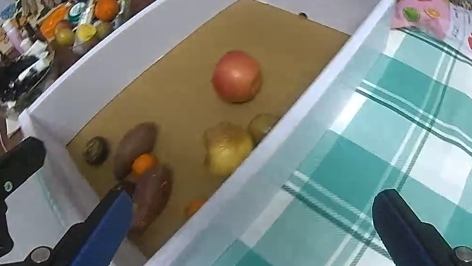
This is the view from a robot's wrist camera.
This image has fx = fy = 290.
(1) Is the red apple at pixel (236, 76) nearer to the camera than the small orange at pixel (105, 10), or the other way round?
a. the small orange
b. the red apple
Solution: b. the red apple
(2) Hey, how wide's the red apple at pixel (236, 76)?
a. 65 millimeters
b. 129 millimeters
Solution: a. 65 millimeters
(3) I need the actual distance from the small orange at pixel (105, 10) to the red apple at pixel (236, 76), not the on-screen one.
a. 511 millimeters
b. 236 millimeters
Solution: a. 511 millimeters
